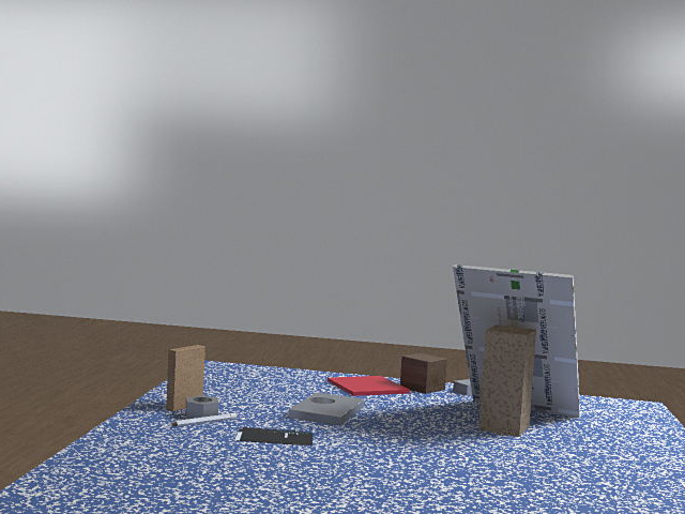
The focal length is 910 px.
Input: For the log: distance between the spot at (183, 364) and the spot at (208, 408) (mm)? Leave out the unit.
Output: 70
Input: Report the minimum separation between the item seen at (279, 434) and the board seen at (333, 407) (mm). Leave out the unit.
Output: 45
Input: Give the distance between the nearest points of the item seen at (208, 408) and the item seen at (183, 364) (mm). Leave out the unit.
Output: 15
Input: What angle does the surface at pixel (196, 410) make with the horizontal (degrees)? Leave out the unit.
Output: 90
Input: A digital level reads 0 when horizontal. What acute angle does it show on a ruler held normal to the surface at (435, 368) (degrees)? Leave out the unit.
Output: 0
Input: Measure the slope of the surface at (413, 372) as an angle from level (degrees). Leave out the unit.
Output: 90
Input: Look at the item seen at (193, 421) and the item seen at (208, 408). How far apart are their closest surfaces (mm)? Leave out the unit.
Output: 5
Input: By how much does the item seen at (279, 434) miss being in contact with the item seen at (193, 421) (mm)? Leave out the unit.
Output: 32
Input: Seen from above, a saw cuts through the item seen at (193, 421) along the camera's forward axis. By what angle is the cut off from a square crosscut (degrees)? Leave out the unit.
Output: 40
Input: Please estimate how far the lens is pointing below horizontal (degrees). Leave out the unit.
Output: 5
